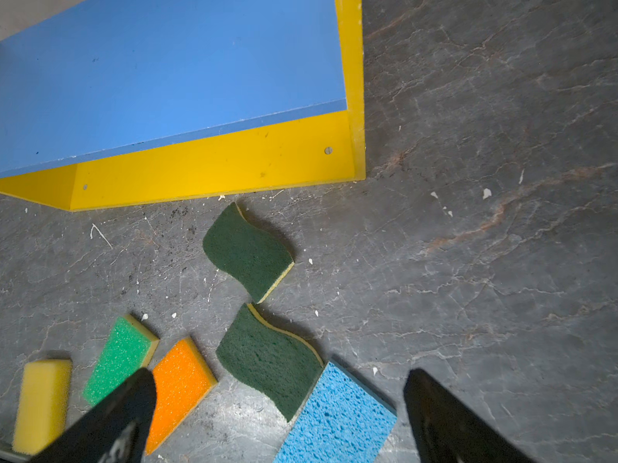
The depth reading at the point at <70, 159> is 24.7 cm.
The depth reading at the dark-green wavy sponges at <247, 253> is 30.8 cm.
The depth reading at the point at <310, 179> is 32.5 cm.
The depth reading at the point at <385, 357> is 28.0 cm.
